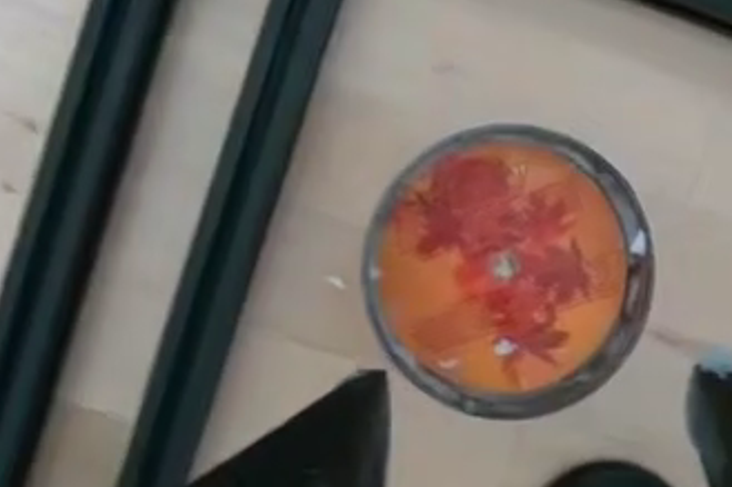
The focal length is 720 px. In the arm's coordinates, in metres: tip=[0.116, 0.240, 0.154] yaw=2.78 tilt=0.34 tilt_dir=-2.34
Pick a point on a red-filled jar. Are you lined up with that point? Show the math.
Red-filled jar: pixel (508, 270)
Spot straight below the gripper: (458, 320)
Offset right in the picture ≈ 0.014 m
Offset up in the picture ≈ 0.014 m
Picture right, in the arm's axes = (cos(yaw), sin(yaw)) = (cos(2.78), sin(2.78)) = (-0.935, 0.354)
Picture up, in the arm's axes = (-sin(yaw), cos(yaw)) = (-0.354, -0.935)
Move = offset right × picture right + offset up × picture up = 0.014 × (-0.935, 0.354) + 0.014 × (-0.354, -0.935) = (-0.018, -0.008) m
New position = tip + move = (0.116, 0.240) + (-0.018, -0.008) = (0.098, 0.232) m
Length of the move = √((-0.018)² + (-0.008)²) = 0.01970 m
Lined up (within 0.02 m)? 0.01970 < 0.02, so yes
